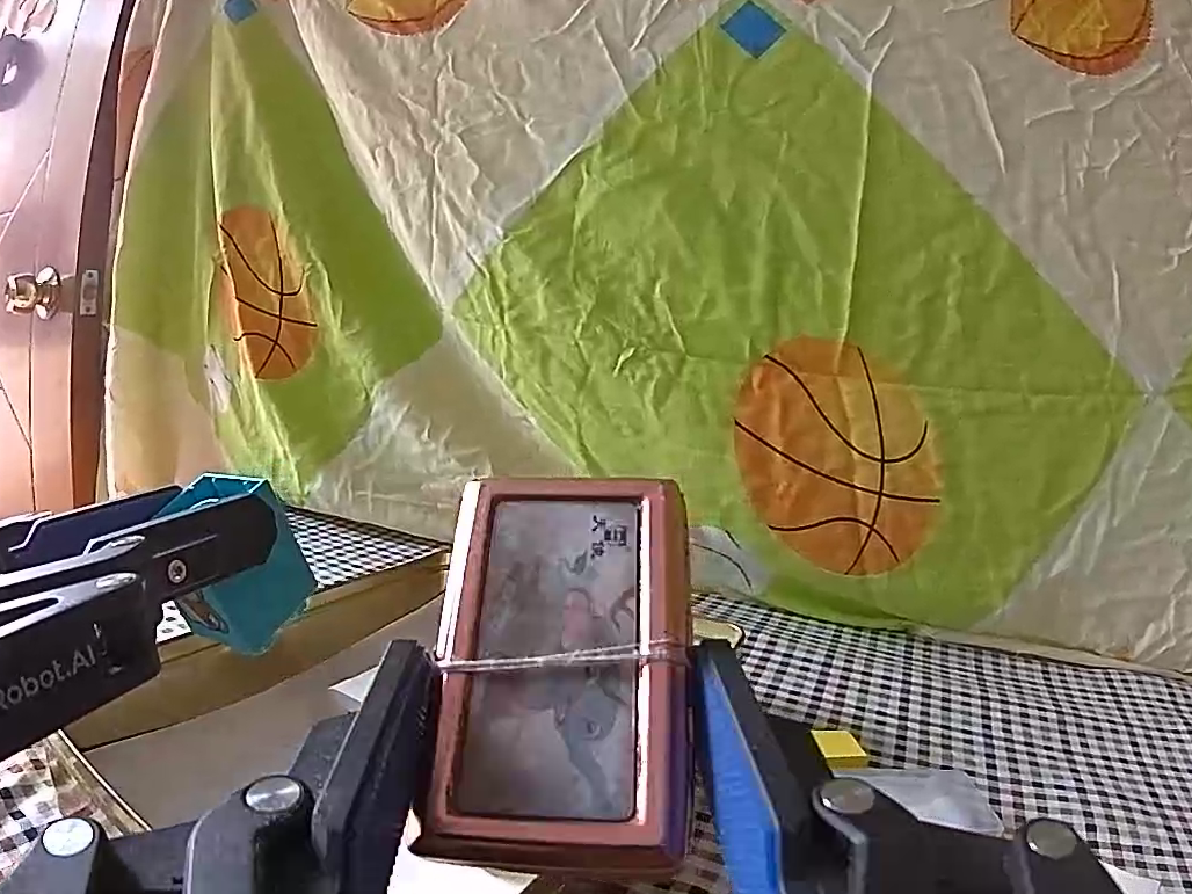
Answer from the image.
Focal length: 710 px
### Not the length, the width: how wide is the copper-coloured flat case? Tell me briefly.
Maybe 4.1 centimeters.

### Camera-to-wooden door range? Tell me briefly.
Estimated at 73.5 centimeters.

### Who's farther from the camera here, the blue block or the copper-coloured flat case? Tell me briefly.
Probably the blue block.

